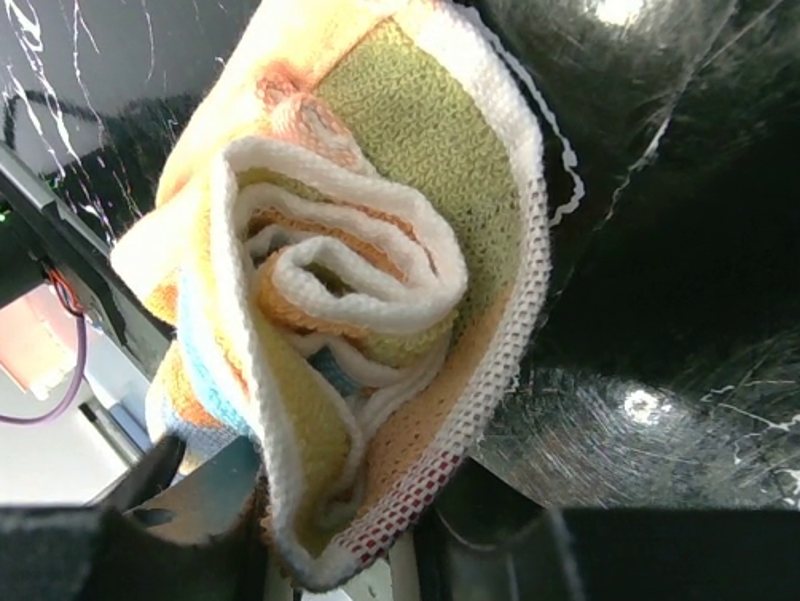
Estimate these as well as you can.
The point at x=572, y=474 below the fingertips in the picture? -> Yes.
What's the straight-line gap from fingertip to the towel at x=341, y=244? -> Measured from the fingertips, the towel is 65 mm away.
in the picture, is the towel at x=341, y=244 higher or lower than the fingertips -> In the picture, the towel at x=341, y=244 appears higher than the fingertips.
